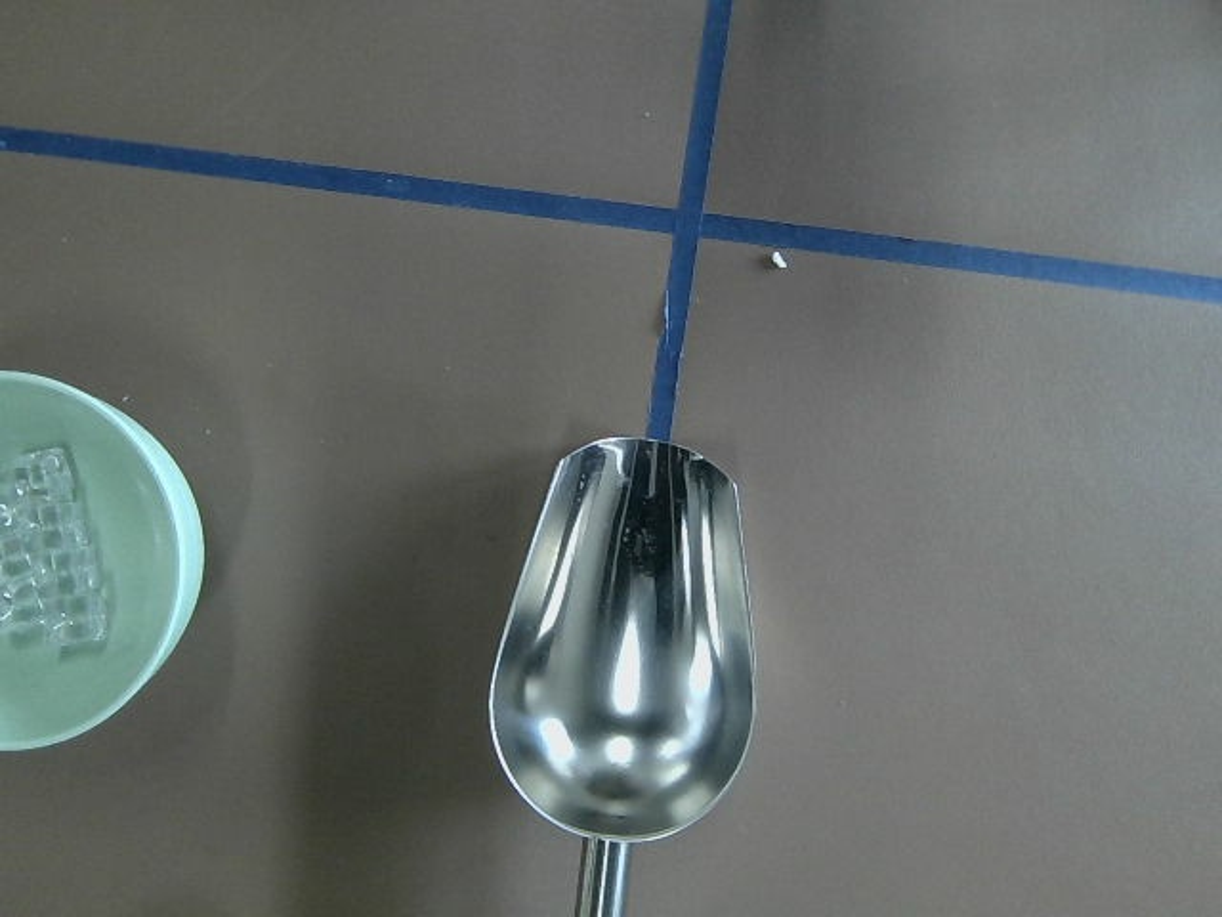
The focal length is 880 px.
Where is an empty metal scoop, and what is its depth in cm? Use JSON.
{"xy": [627, 660], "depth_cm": 33.2}
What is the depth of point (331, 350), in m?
0.36
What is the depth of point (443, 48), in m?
0.36
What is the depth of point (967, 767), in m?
0.36
